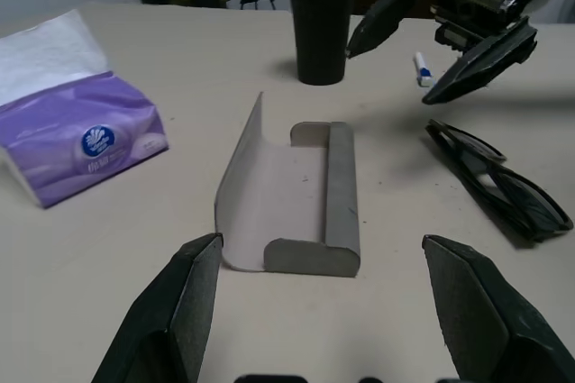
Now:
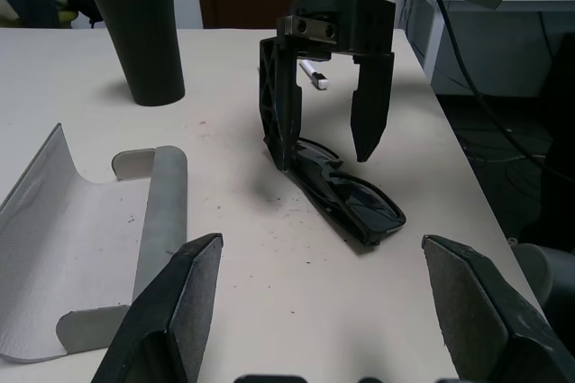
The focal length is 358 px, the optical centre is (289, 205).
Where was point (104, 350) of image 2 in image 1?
[292, 275]
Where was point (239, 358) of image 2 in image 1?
[401, 307]
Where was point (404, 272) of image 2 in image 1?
[566, 273]
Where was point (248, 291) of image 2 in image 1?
[408, 257]
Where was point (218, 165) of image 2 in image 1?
[378, 145]
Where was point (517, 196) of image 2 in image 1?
out of view
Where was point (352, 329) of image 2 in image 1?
hidden
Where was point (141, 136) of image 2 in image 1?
[307, 111]
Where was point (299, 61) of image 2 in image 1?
[457, 55]
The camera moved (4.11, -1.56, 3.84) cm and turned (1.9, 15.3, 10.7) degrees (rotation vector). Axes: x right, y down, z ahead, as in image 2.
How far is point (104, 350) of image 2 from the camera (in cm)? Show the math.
Same point in image 1: (292, 275)
Lens distortion: small
Corrected for the turn = (292, 275) rotated by (-1.9, -15.3, -10.7) degrees = (209, 297)
Disparity in x = 209 − 104 = 105 px
Pixels from centre = 209 − 289 = -80 px
Depth = (focal length × move right − pixels from centre × move ahead) ÷ disparity = (358 × 4.11 − (-80) × 3.84) ÷ 105 = (1471.38 − (-307.2)) ÷ 105 = 1778.58 ÷ 105 = 16.9 cm
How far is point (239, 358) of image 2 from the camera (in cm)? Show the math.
Same point in image 1: (401, 307)
Lens distortion: small
Corrected for the turn = (401, 307) rotated by (-1.9, -15.3, -10.7) degrees = (320, 301)
Disparity in x = 320 − 239 = 81 px
Pixels from centre = 320 − 289 = 31 px
Depth = (focal length × move right − pixels from centre × move ahead) ÷ disparity = (358 × 4.11 − 31 × 3.84) ÷ 81 = (1471.38 − 119.04) ÷ 81 = 1352.34 ÷ 81 = 16.7 cm
